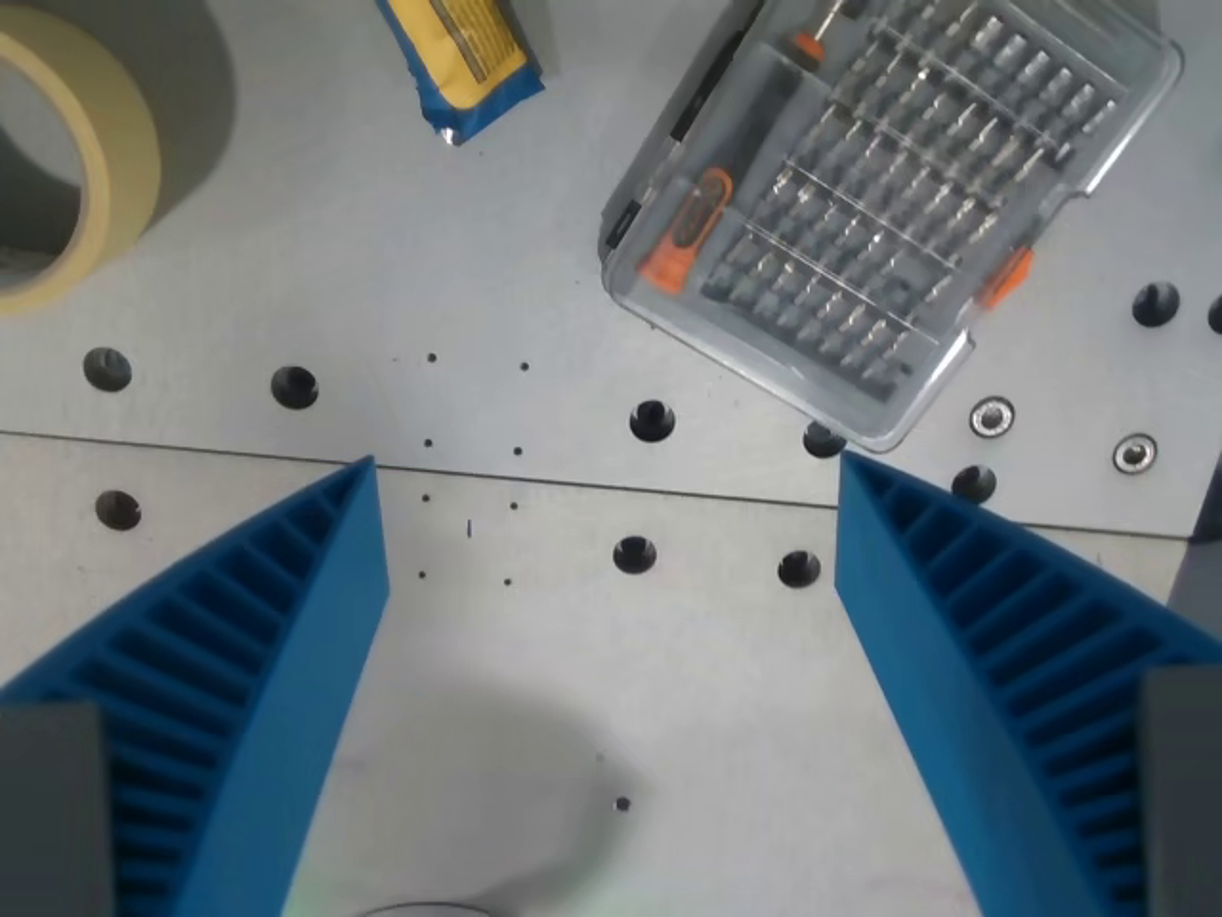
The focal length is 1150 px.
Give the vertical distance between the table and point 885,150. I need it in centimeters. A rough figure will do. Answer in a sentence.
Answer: Its height is 2 cm.
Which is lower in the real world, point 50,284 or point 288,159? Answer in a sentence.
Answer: It's point 288,159.
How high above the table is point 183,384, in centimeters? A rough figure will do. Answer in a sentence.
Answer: It's 0 cm up.
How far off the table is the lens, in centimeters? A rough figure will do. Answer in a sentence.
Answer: The camera is at 43 cm.
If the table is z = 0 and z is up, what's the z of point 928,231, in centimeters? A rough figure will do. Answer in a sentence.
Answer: Its height is 2 cm.
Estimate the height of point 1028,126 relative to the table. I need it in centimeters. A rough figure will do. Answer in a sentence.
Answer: It's 2 cm up.
